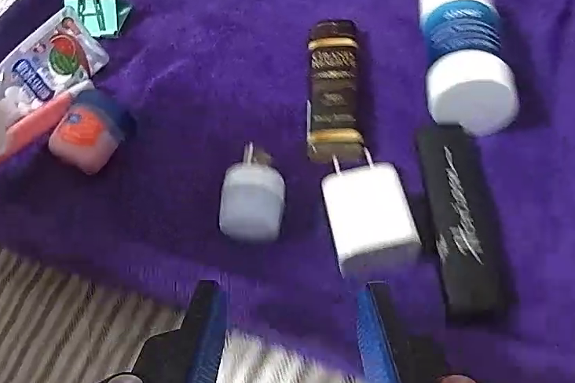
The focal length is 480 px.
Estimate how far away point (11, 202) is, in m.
0.213
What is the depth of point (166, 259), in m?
0.151
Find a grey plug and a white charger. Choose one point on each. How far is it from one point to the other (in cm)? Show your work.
Grey plug: at (253, 199), depth ~ 17.4 cm
White charger: at (369, 220), depth ~ 15.5 cm
Gap in the image plane ~ 3.9 cm
Depth gap = 17.4 - 15.5 = 1.9 cm
Straight-line distance = sqrt(gap in the image plane**2 + depth gap**2) = sqrt(3.9**2 + 1.9**2) = 4.3 cm
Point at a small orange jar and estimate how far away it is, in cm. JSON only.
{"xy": [86, 129], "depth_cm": 20.7}
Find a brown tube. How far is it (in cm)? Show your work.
Pixel: (332, 89)
Edges: (308, 96), (360, 93)
Apparent size = sqrt((360 - 308)**2 + (96 - 93)**2) = 52 px
Real size ~ 2.3 cm
Distance = focal length * real size / apparent size = 480 * 2.3 / 52 = 21.2 cm
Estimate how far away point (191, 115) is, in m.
0.225
